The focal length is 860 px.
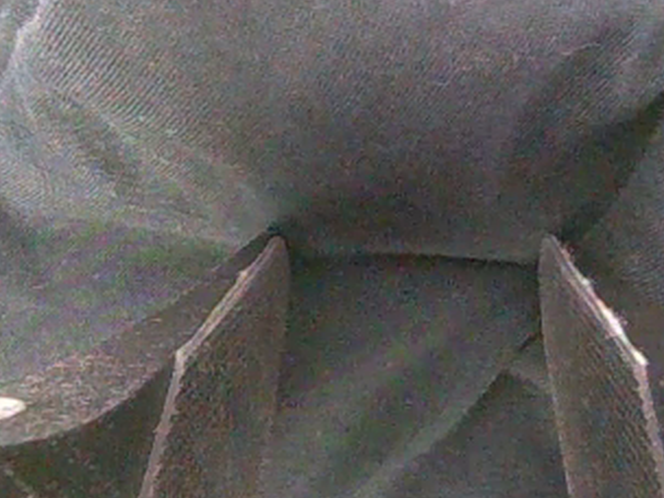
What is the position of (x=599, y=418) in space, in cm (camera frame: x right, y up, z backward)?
(3.1, -2.0, -9.9)

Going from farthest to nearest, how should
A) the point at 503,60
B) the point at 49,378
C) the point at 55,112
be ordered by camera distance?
the point at 55,112, the point at 503,60, the point at 49,378

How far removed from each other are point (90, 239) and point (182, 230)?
1.7cm

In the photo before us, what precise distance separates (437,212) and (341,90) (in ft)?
0.083

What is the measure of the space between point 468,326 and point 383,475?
0.031m

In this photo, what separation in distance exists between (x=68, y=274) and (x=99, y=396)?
0.079 m

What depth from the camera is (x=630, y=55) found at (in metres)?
0.118

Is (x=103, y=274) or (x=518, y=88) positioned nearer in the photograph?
(x=518, y=88)

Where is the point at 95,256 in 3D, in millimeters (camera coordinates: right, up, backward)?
(-42, -1, -158)

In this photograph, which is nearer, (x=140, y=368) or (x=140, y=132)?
(x=140, y=368)

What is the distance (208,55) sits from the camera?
0.134 metres

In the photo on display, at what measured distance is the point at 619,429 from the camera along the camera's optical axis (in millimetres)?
90

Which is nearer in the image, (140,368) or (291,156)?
(140,368)

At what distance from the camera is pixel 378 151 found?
13.4 centimetres

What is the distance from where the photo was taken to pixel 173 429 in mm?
87

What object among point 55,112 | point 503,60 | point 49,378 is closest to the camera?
point 49,378

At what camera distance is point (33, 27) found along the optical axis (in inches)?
5.40

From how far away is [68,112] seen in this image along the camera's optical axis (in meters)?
0.142

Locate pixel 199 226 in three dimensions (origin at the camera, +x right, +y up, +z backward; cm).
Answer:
(-2.3, 0.4, -15.3)

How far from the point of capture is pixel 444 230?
0.458 feet

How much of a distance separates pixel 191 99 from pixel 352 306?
44 millimetres

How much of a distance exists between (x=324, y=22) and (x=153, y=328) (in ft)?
0.170

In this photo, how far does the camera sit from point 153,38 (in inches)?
5.26
